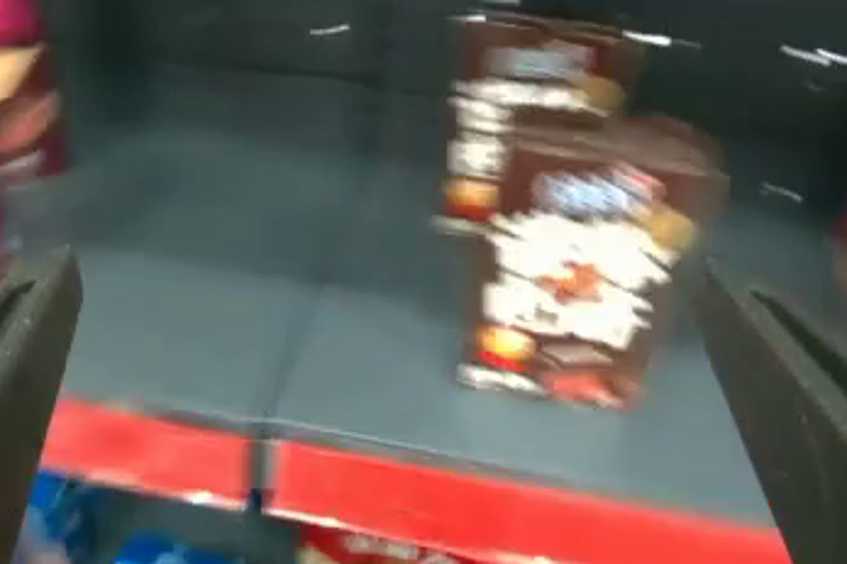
Any idea how wide the tall brown biscuit box at [613, 191] is, in cm? Digits only. 8.8
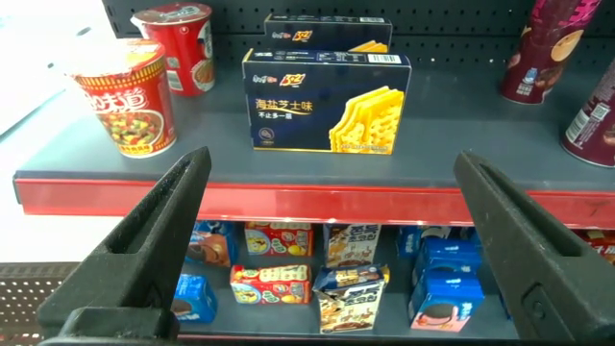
Any idea how wide the navy cracker box at [325, 96] is, in cm? Digits only. 10.1
